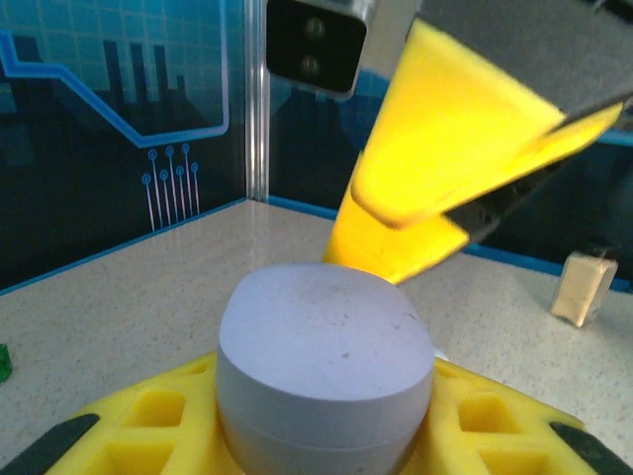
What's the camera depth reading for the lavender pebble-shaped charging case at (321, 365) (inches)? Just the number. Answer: 2.2
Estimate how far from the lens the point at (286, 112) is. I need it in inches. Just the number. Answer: 32.1
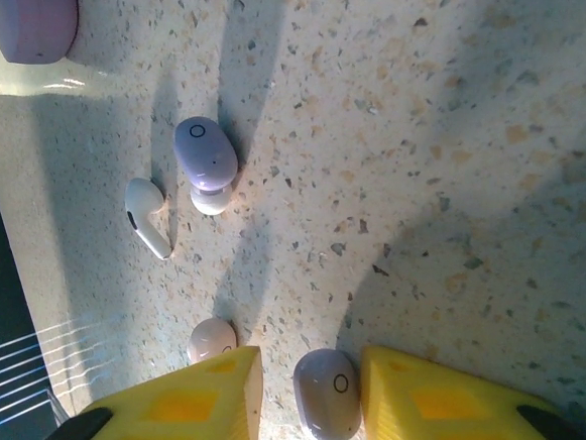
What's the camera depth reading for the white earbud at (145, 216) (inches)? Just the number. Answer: 5.9
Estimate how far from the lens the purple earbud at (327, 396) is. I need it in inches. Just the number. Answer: 3.6
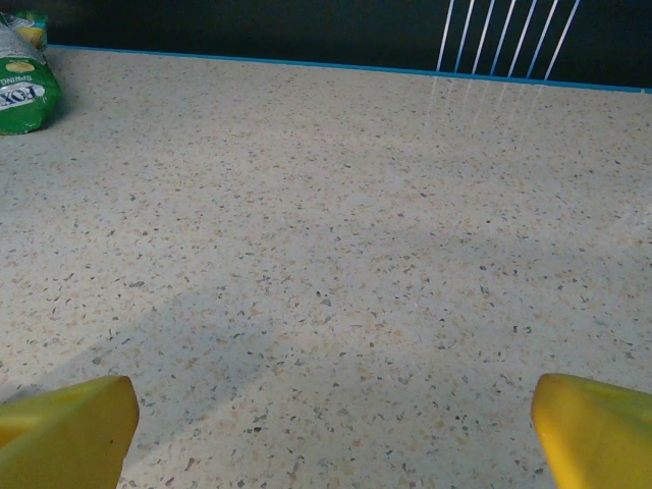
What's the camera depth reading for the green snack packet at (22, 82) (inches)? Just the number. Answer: 12.1
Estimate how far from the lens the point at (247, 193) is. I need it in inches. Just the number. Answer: 10.4
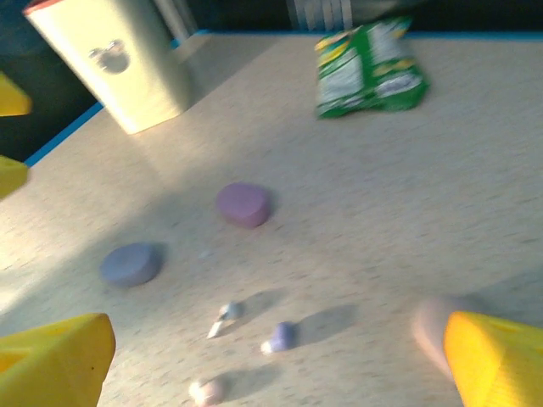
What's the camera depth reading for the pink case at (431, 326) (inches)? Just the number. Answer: 8.5
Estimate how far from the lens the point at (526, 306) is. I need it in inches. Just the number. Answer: 8.9
